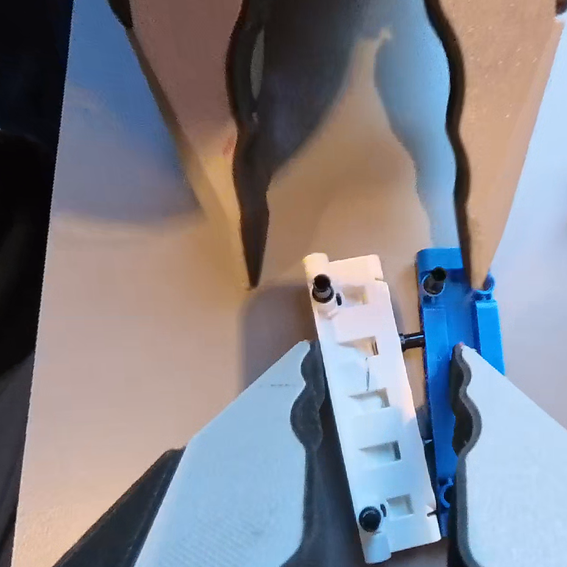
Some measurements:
Say the depth of the white panel at [375, 414]. Answer in cm. Tell me briefly. Its depth is about 13.8 cm.
How far are the spot at [349, 331] and the white panel at [375, 414] from each other (cm)? Tell me briefly. That's roughly 2.6 cm.
The spot at [332, 212] vs the spot at [546, 484]: how much deeper into the scene is the first (cm)? Tell me briefly. The spot at [332, 212] sits 9.7 cm further back.
Work out how far the spot at [443, 257] is from the camera's viewpoint. Answer in cm. Tell me briefly. Around 15.5 cm.
Judging from the image, how far is the spot at [0, 128] from the spot at [546, 484] (cm)? Tell me briefly. Approximately 20.5 cm.
Estimate the distance between the camera and the spot at [37, 497]. Answer in cm. Tell me briefly. The spot at [37, 497] sits about 14.8 cm away.
Where along the depth axis is the spot at [0, 128], counting from the camera (cm)? Tell me briefly. 20.5 cm, roughly.
From where this photo was taken, how far away is the spot at [25, 519] (cm)? Tell me briefly. The depth is 14.7 cm.
